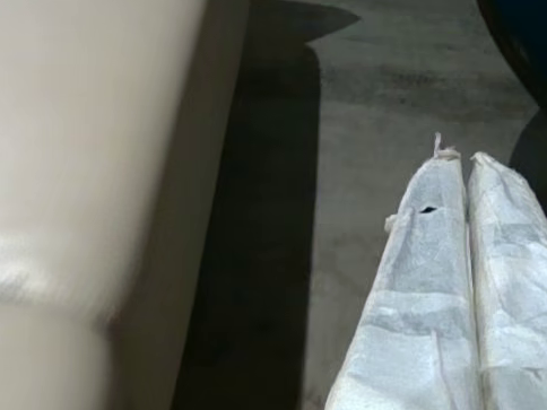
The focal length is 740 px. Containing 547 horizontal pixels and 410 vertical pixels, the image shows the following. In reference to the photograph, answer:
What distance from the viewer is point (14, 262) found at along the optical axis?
411mm

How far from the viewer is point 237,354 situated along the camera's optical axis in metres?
0.872

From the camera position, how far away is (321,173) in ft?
3.571

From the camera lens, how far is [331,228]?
3.320 feet

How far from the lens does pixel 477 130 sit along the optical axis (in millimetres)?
1181

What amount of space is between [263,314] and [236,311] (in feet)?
0.108

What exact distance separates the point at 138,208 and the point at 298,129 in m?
0.721

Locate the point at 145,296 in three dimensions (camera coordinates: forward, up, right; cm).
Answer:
(45.7, -5.5, -7.5)

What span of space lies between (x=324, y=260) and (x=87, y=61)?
0.517 m

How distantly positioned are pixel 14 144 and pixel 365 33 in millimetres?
992

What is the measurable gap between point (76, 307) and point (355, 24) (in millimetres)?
1089

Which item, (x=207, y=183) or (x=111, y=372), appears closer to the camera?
(x=111, y=372)

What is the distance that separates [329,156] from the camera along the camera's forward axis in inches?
43.99

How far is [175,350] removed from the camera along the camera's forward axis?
0.611 metres

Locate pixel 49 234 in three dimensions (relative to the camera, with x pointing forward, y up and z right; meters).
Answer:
(0.426, -0.016, -0.120)

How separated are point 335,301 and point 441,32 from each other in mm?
689

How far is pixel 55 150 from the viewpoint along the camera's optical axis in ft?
1.530

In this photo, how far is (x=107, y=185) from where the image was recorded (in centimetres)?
45.7

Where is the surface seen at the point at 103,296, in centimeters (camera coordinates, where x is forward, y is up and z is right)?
(41.3, -4.9, -8.9)
